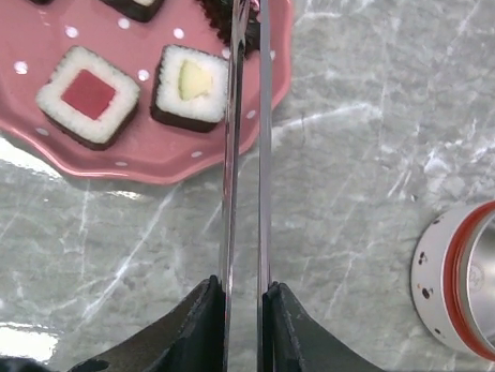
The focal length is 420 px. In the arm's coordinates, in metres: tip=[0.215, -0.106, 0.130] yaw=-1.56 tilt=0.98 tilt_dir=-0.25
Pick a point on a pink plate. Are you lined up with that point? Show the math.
Pink plate: pixel (4, 41)
Spot straight below the gripper: (184, 276)
Offset right in the picture: about -0.103 m
Offset up in the picture: about 0.128 m
Picture right, in the arm's axes = (cos(yaw), sin(yaw)) = (cos(-1.56), sin(-1.56)) = (0.011, -1.000)
Picture up, in the arm's axes = (-sin(yaw), cos(yaw)) = (1.000, 0.011)
Move = offset right * picture right + offset up * picture up = -0.103 * (0.011, -1.000) + 0.128 * (1.000, 0.011) = (0.127, 0.104) m
Target = tip + move = (0.215, -0.106) + (0.127, 0.104) = (0.342, -0.002) m
Length of the move = sqrt(0.127^2 + 0.104^2) = 0.164 m
Lined up (within 0.02 m)? 0.164 >= 0.02, so no
